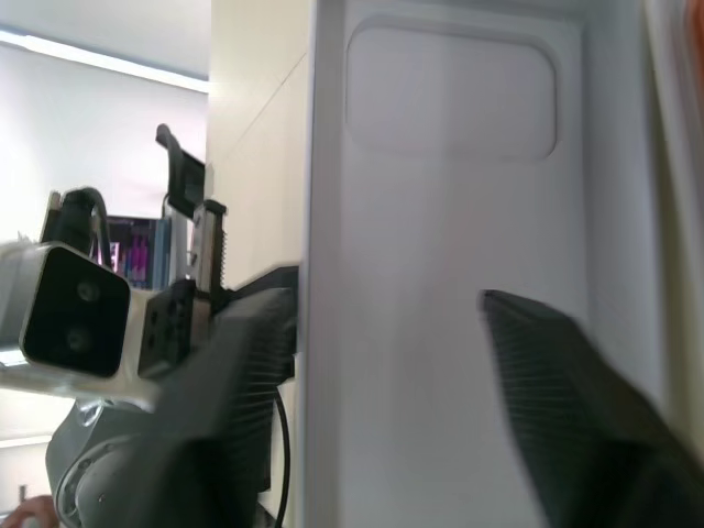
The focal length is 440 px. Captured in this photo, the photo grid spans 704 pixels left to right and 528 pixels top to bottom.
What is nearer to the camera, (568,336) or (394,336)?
(568,336)

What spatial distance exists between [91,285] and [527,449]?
0.153 meters

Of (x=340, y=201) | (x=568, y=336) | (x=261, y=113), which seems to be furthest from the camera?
(x=261, y=113)

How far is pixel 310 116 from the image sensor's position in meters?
0.130

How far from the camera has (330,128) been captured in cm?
12.9

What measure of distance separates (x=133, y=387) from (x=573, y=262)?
0.574 ft

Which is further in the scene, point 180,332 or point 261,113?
point 261,113

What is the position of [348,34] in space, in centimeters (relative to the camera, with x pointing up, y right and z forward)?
(7.4, 0.0, 13.9)

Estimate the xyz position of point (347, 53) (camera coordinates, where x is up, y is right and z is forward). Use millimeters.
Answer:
(67, 0, 138)

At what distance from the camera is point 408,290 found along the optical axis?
0.136 meters

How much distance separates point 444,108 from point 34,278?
0.149m

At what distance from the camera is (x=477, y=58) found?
0.150 meters

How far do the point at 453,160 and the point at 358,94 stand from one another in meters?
0.039

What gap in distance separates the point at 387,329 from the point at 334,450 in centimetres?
3.8

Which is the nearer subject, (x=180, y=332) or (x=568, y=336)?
(x=568, y=336)

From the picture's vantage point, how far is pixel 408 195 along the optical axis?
0.468ft

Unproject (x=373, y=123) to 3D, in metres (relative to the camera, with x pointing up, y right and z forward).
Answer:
(0.045, 0.009, 0.140)

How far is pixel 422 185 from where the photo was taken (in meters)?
0.145

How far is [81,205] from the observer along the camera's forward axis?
191mm

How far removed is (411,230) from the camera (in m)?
0.142

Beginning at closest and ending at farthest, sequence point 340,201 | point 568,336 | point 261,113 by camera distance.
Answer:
point 568,336 → point 340,201 → point 261,113

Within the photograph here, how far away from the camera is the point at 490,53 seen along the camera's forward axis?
15.2cm

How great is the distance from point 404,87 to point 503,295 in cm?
8.0
